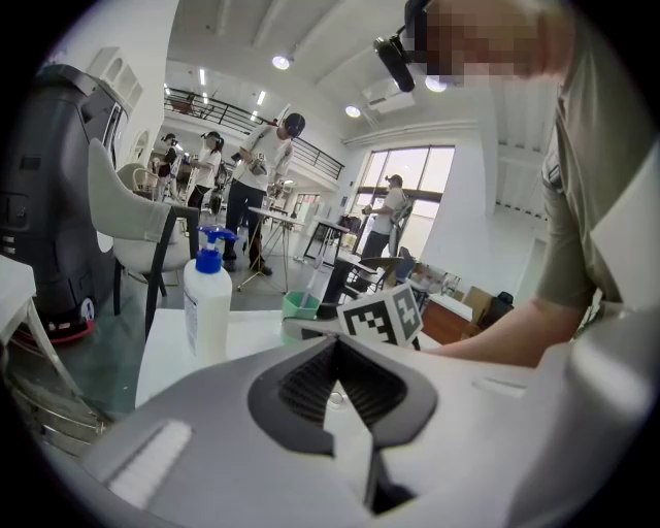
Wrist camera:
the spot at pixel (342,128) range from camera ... 208 inches
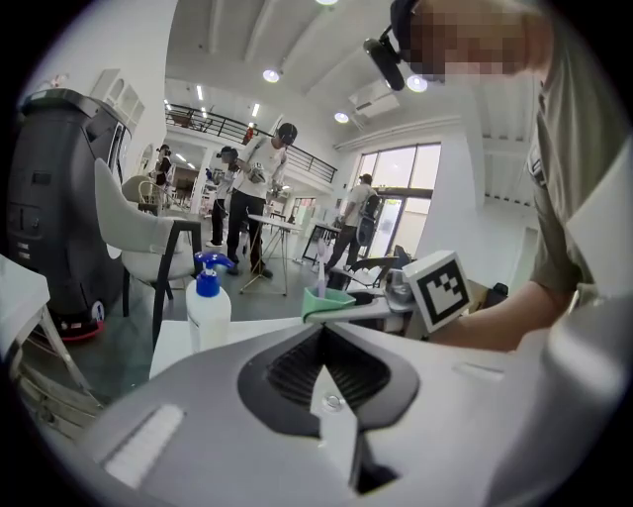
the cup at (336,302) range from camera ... 7 inches
